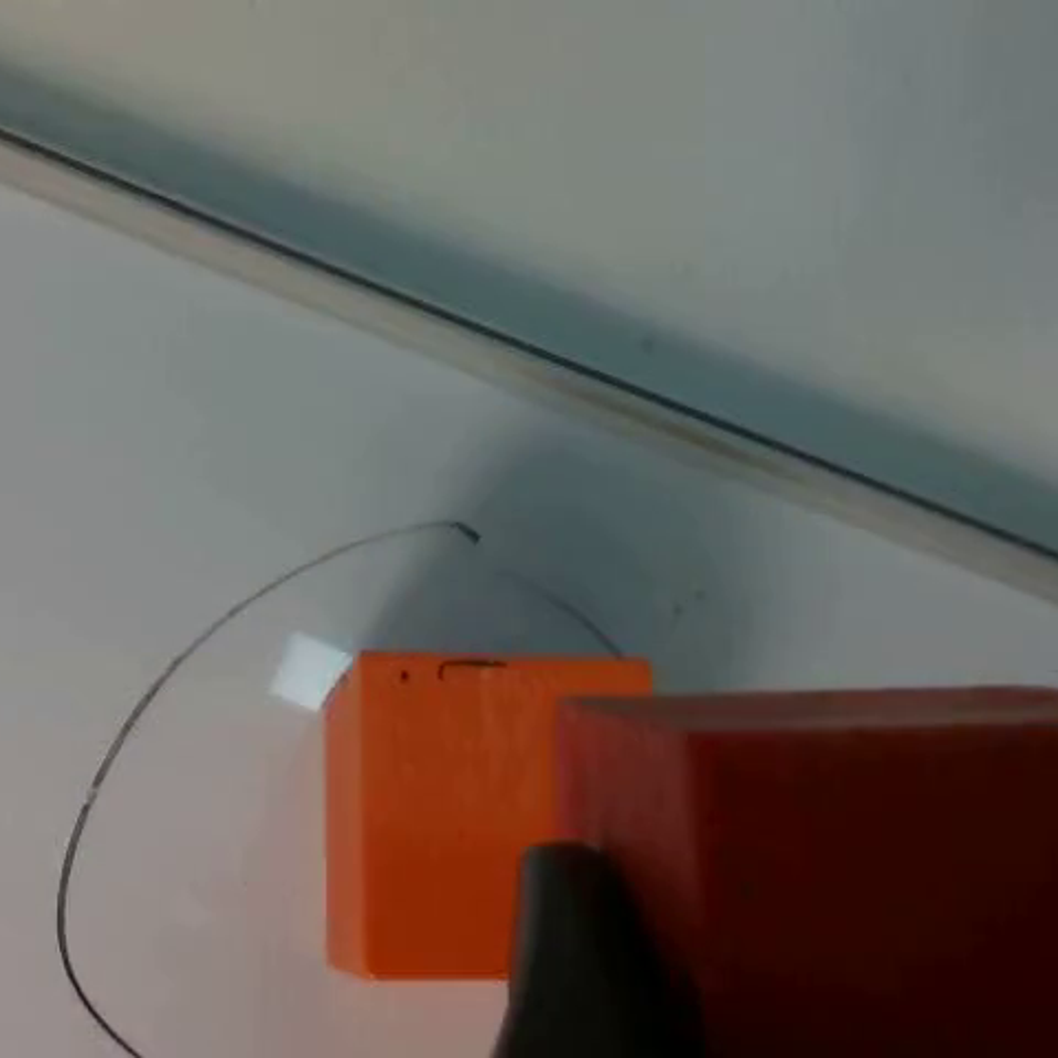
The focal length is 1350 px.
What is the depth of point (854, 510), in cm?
29.2
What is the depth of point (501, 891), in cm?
20.1
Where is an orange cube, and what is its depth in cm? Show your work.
Location: (433, 818)
Endpoints: (488, 657), (488, 979)
Span in the image = 979 - 657 = 322 px
Actual span ≈ 4.7 cm
Distance from the camera = focal length × actual span / span in the image = 1350 × 4.7 / 322 = 19.7 cm
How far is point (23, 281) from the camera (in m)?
0.280
